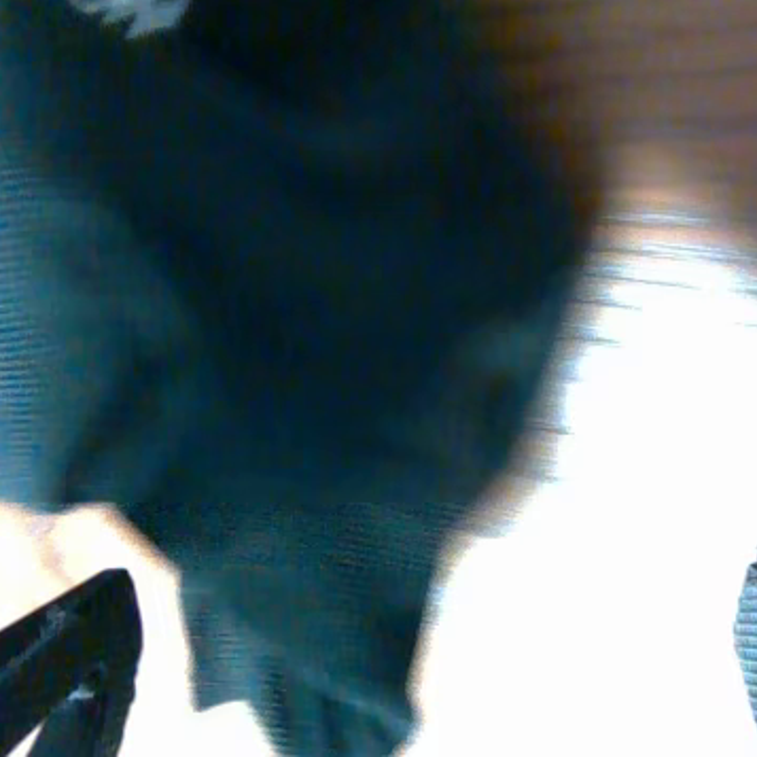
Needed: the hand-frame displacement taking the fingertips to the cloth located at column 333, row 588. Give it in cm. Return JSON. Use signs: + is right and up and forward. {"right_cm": -1.1, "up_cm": 1.5, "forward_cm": -0.9}
